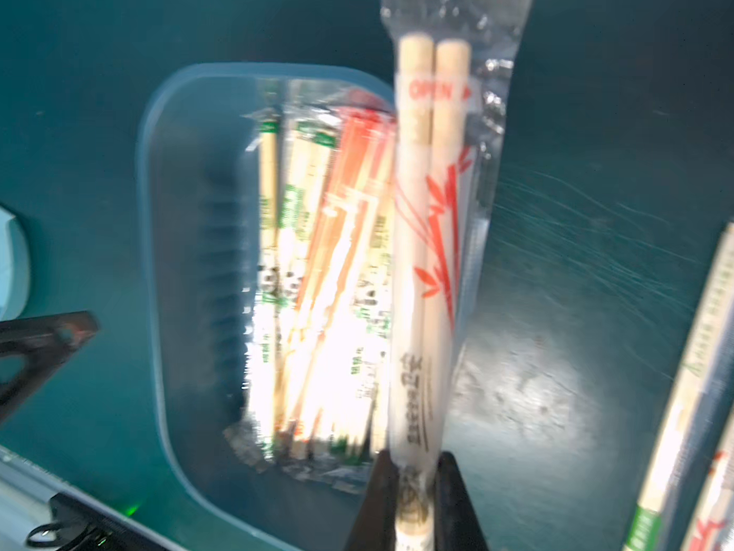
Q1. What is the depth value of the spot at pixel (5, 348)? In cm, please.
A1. 16.5 centimetres

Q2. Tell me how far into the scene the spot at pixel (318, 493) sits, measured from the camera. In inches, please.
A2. 9.4 inches

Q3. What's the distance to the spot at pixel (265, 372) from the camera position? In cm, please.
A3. 24.6 centimetres

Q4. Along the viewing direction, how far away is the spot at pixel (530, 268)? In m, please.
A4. 0.188 metres

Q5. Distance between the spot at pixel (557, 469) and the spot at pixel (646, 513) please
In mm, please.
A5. 50 millimetres

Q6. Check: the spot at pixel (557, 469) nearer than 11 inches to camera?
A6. yes

